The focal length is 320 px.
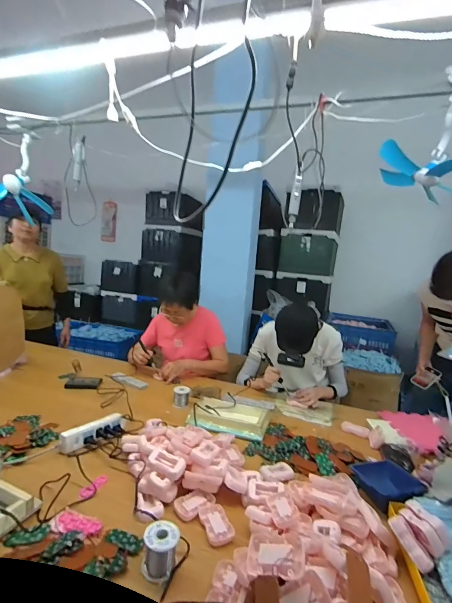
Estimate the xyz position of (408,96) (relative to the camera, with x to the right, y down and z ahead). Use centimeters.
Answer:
(56.7, -63.7, 98.2)

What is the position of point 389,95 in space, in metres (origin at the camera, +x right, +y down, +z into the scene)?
(0.514, -0.647, 0.994)

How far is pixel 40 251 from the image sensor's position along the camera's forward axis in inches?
72.57

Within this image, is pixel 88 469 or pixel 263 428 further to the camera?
pixel 263 428

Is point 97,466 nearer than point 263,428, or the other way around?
point 97,466

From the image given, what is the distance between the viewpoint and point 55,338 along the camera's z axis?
2042 millimetres

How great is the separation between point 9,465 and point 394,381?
2320mm

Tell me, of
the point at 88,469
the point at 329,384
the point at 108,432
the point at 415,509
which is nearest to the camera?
the point at 415,509

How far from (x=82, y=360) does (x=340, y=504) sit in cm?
118.4

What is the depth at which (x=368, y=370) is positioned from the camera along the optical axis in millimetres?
2390

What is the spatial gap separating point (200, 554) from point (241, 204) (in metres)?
2.54

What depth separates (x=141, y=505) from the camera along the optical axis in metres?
0.68

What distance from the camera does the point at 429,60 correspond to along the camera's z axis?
2.992 feet

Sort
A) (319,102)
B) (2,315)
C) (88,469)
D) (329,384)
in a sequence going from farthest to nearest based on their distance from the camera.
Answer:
(329,384), (2,315), (319,102), (88,469)

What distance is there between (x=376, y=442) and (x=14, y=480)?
1.02 metres

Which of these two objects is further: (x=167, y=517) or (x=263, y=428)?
(x=263, y=428)

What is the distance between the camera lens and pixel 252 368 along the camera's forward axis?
4.867 feet

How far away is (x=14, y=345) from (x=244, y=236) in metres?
1.97

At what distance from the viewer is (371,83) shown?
983mm

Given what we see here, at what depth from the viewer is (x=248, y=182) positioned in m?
2.69

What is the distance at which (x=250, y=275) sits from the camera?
2881 mm

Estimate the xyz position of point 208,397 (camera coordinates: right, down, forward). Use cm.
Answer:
(-6.5, 36.3, 119.2)

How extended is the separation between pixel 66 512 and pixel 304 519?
19.19 inches
